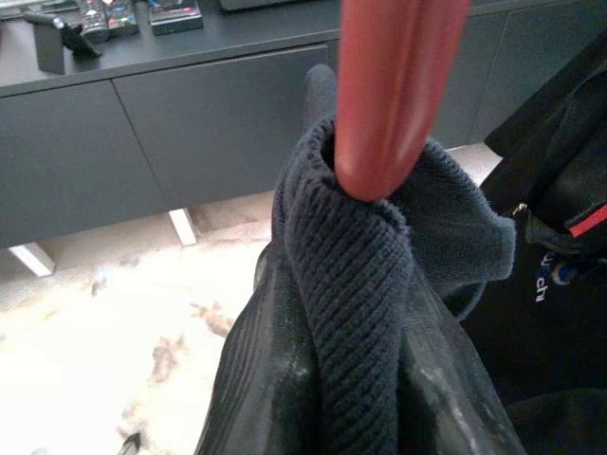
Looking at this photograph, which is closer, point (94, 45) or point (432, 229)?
point (432, 229)

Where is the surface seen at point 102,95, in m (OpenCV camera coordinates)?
(-0.301, -0.193, 0.558)

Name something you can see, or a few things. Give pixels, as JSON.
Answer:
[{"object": "red hanger", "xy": [393, 84]}]

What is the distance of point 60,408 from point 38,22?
0.678 m

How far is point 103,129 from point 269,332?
0.648 metres

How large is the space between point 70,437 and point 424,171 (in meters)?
0.869

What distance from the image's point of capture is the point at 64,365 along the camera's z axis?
0.782 metres

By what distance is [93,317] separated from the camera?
848 millimetres

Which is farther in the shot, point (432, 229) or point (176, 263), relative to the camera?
point (176, 263)

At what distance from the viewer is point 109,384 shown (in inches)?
29.68

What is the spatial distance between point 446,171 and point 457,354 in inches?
1.43

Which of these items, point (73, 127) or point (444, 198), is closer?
point (444, 198)

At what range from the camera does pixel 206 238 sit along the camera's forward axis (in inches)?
38.28

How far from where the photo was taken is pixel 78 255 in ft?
3.118

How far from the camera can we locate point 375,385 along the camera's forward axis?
0.181ft

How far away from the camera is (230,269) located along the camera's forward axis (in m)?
0.912

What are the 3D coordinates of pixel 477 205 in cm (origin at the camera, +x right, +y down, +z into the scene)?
(3.9, -0.5, 8.7)

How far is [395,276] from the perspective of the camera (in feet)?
0.187
